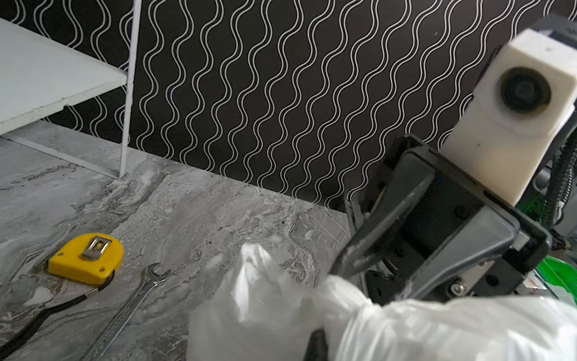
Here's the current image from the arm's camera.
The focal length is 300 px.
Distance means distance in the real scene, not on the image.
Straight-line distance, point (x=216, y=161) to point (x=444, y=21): 51 cm.
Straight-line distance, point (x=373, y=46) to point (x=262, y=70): 20 cm.
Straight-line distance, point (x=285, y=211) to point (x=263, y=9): 33 cm.
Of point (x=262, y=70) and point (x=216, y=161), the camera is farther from point (x=216, y=161).
